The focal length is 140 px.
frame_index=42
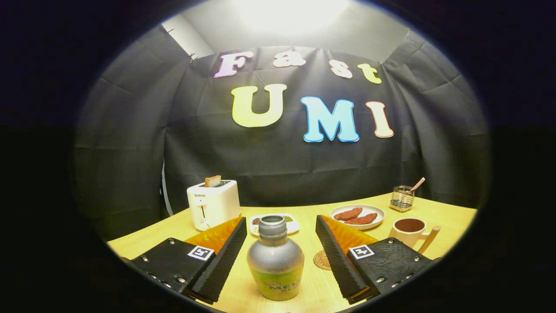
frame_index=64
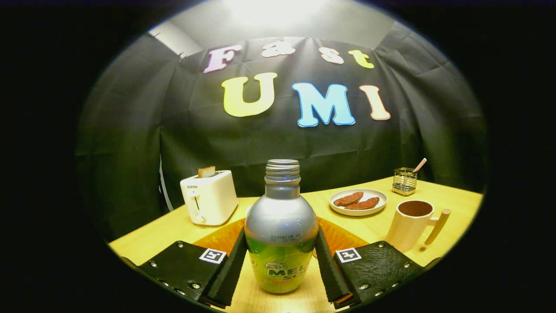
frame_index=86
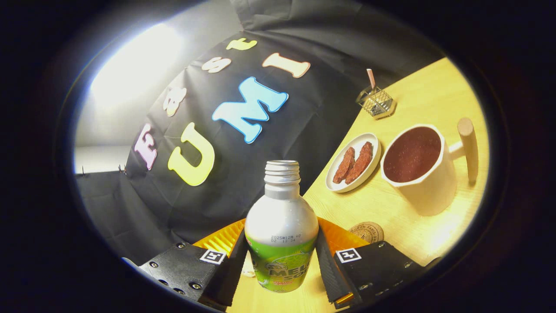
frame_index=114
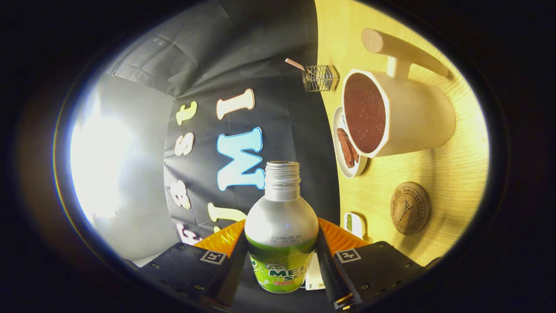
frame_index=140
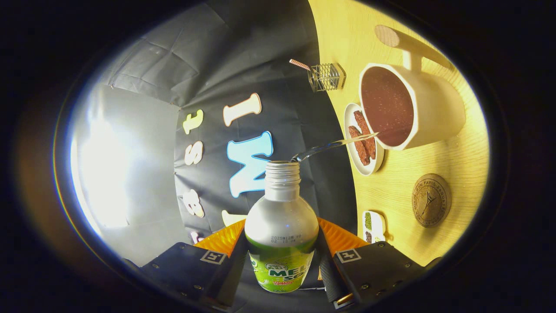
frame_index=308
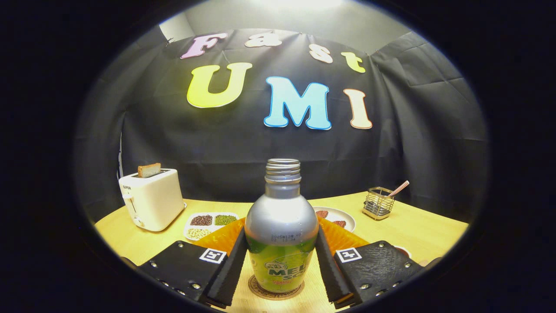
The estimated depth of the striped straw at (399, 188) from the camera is 268 mm.
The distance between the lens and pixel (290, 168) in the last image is 103 mm.
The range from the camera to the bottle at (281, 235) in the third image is 88 mm.
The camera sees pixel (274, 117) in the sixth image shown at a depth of 547 mm.
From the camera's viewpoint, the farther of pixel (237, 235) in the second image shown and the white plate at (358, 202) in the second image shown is the white plate at (358, 202) in the second image shown.
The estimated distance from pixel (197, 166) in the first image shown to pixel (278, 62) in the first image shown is 859 mm.
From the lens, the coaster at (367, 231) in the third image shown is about 161 mm away.
